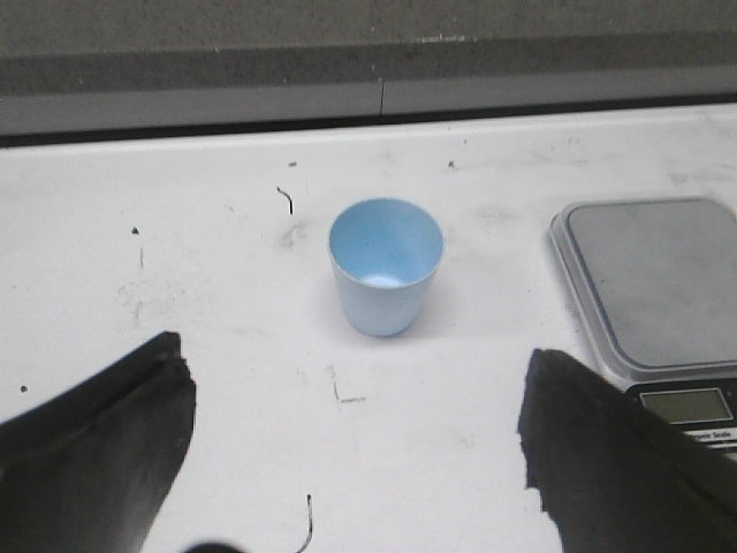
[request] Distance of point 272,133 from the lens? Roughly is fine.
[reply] I'd say 55 cm.
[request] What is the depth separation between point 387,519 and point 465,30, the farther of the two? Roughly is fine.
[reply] About 15 cm.
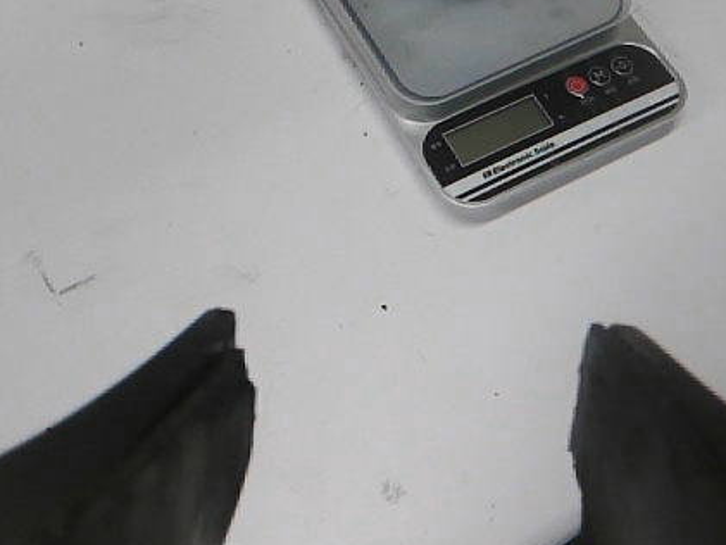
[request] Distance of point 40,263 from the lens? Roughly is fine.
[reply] I'd say 41 cm.
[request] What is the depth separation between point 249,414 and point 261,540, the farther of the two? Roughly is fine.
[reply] About 24 cm.
